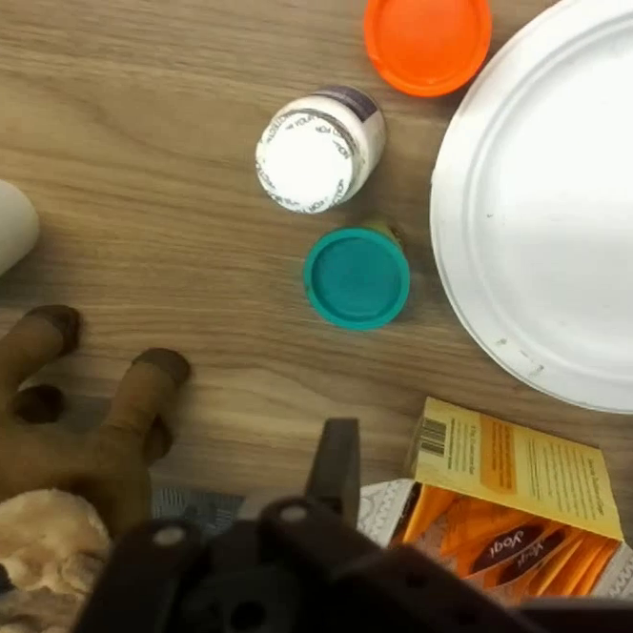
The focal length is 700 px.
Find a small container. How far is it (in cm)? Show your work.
Location: (357, 265)
Opposite edges: (306, 290), (408, 266)
Size in the image = sqrt((408 - 306)^2 + (290 - 266)^2) = 105 px
Physical size: about 5.1 cm
Depth = focal length * physical size / size in the image = 700 * 5.1 / 105 = 34.0 cm
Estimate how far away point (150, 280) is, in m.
0.399
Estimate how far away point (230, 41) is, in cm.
34.0
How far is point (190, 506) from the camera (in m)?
0.468
